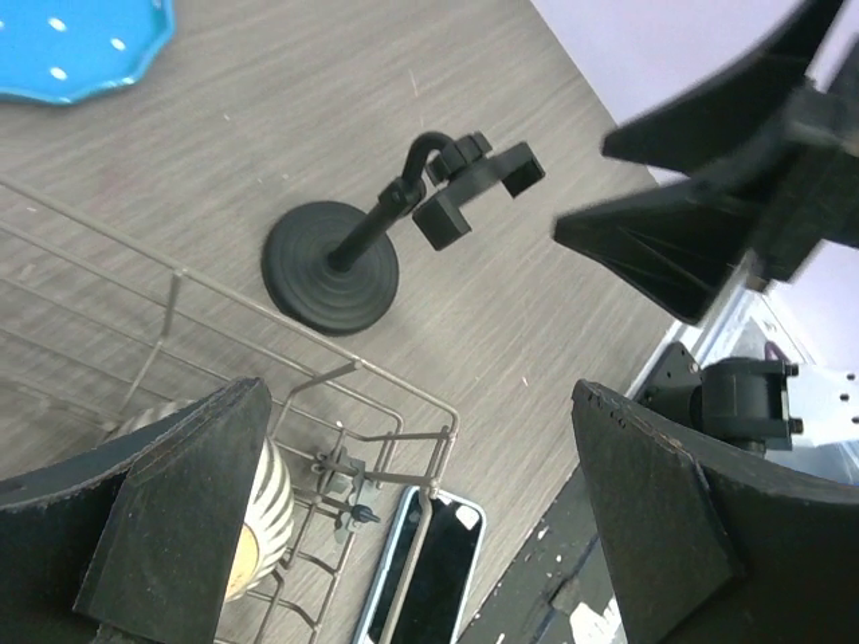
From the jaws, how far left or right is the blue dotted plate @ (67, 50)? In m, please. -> Left by 0.249 m
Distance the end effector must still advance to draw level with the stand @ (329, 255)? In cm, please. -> Approximately 22.1 cm
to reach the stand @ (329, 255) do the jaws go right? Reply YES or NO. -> NO
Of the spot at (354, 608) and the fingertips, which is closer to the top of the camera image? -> The fingertips
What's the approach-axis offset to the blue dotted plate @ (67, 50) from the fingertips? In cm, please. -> Approximately 30.2 cm
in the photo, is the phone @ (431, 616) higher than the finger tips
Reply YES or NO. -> NO
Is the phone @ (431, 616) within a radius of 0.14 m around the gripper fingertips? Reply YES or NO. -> NO
